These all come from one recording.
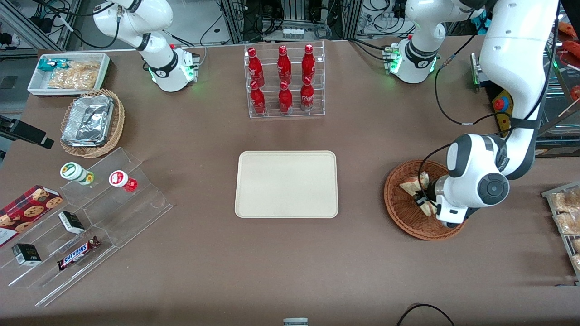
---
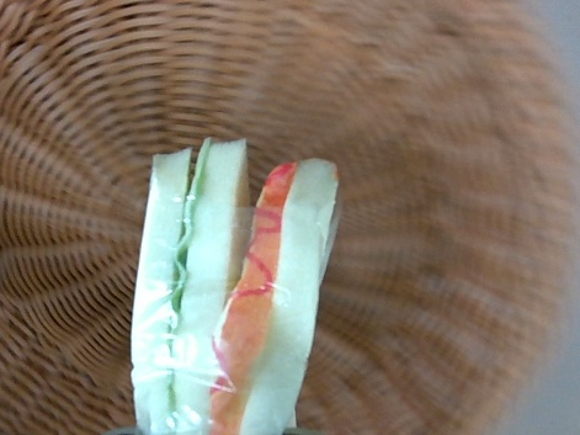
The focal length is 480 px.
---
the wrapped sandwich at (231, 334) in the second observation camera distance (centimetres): 11.3
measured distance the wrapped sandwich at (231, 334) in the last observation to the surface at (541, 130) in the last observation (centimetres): 12.3
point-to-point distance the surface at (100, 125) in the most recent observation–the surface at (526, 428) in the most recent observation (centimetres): 26.5
